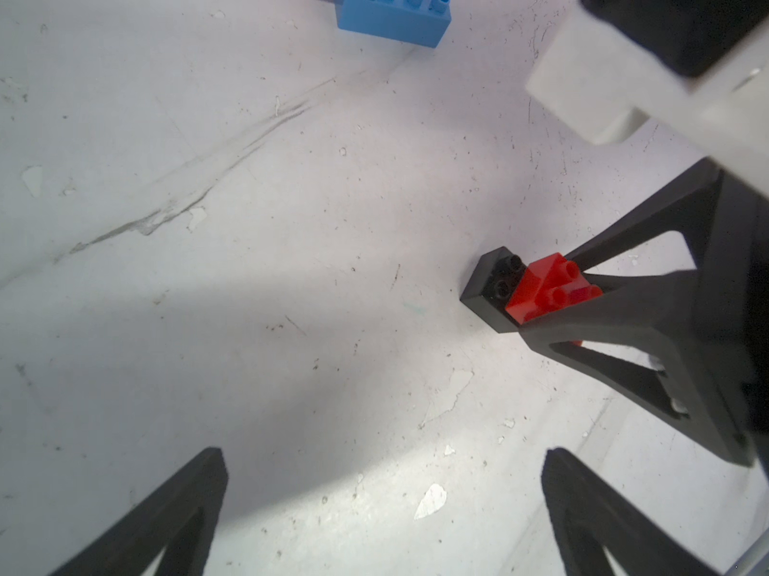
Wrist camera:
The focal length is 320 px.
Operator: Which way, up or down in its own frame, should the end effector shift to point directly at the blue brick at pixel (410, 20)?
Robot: up
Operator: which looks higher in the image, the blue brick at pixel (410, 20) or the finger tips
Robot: the blue brick at pixel (410, 20)
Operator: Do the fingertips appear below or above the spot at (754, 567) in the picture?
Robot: above
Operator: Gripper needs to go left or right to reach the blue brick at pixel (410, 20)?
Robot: right
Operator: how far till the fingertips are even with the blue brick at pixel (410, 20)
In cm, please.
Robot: around 16.5 cm
